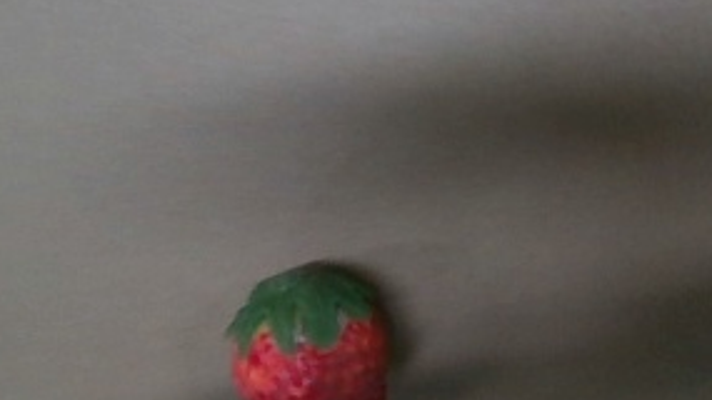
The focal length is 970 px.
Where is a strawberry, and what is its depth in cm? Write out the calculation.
Pixel: (311, 333)
Endpoints: (235, 347), (389, 356)
Size in pixels = √((389 − 235)² + (356 − 347)²) = 154 px
Real size ≈ 3.1 cm
Distance = focal length × real size ÷ size in pixels = 970 × 3.1 ÷ 154 = 19.5 cm
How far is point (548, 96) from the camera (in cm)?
20.1
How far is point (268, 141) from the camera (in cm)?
20.5
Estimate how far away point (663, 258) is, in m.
0.207
